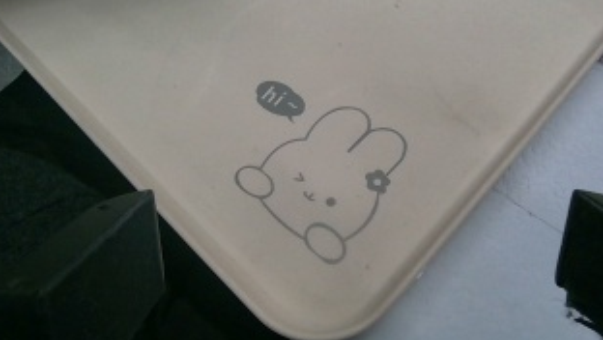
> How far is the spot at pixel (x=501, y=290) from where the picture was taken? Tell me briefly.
That's 16 centimeters.
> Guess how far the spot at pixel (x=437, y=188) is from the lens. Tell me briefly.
Around 19 centimeters.
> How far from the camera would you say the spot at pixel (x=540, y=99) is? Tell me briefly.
I'd estimate 20 centimeters.
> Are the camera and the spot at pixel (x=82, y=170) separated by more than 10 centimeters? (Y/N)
Y.
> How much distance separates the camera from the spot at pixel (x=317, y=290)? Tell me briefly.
I'd say 17 centimeters.
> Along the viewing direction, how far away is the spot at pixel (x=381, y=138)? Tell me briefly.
Its depth is about 21 centimeters.
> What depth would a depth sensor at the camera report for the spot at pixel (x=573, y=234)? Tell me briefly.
9 centimeters, roughly.
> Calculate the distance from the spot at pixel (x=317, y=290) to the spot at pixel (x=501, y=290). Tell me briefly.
Around 7 centimeters, point to point.
